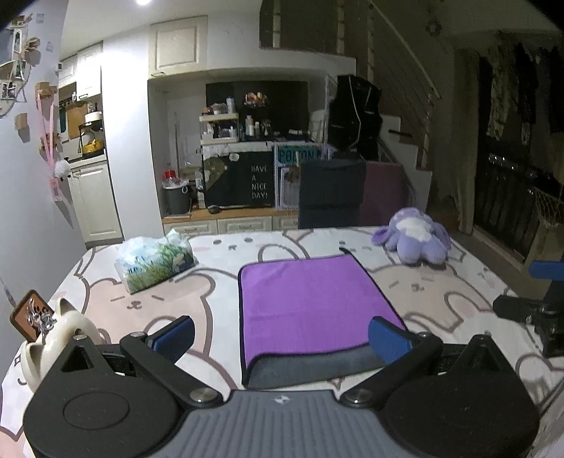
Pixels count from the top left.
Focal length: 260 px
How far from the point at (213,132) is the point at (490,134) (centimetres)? 235.6
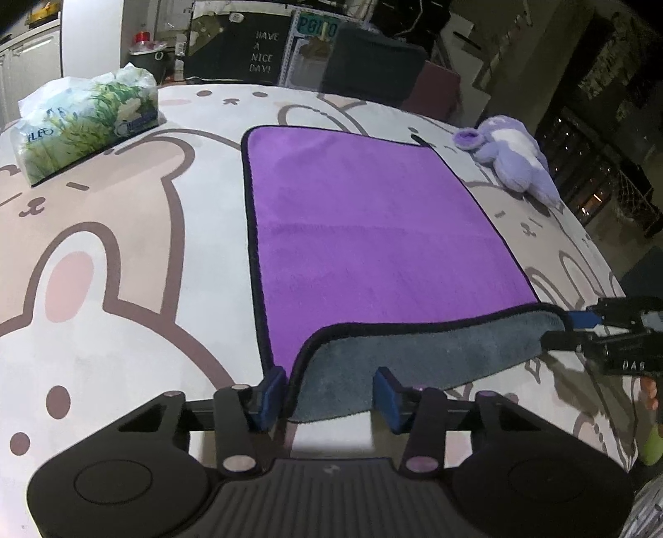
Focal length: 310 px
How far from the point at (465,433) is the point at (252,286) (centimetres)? 18.1
